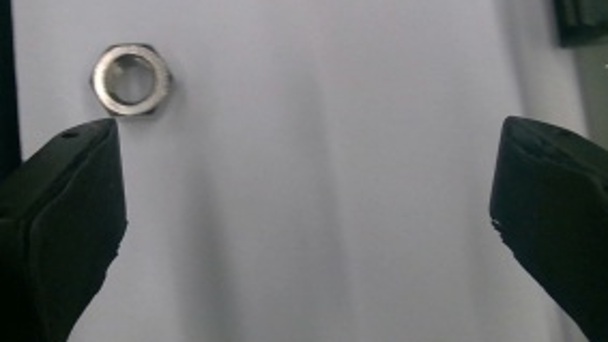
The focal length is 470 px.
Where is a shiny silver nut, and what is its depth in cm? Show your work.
Location: (132, 76)
Opposite edges: (93, 79), (170, 79)
Size in the image = 170 - 93 = 77 px
Physical size ≈ 2.3 cm
Distance from the camera = focal length · physical size / size in the image = 470 · 2.3 / 77 = 14.0 cm
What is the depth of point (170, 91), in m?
0.144
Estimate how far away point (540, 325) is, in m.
0.147
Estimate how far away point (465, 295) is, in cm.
14.6
